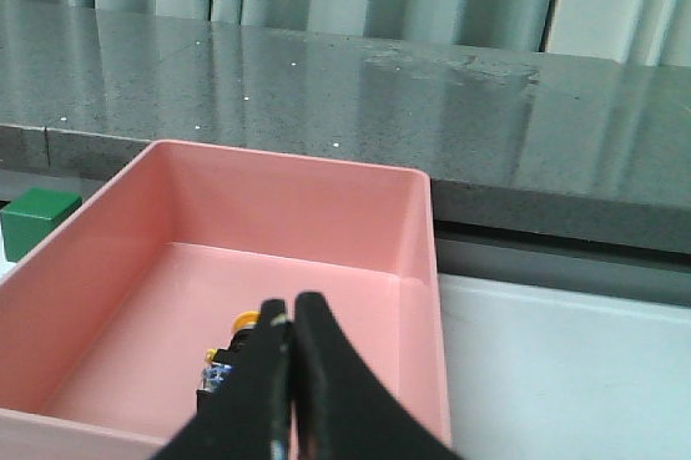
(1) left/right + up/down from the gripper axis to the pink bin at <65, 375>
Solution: In gripper coordinates, pointing the fingers straight at the pink bin at <65, 375> calls for a shift of 14.9 cm to the left and 19.2 cm down.
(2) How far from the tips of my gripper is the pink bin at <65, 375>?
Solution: The pink bin at <65, 375> lies roughly 33.5 cm from the fingertips.
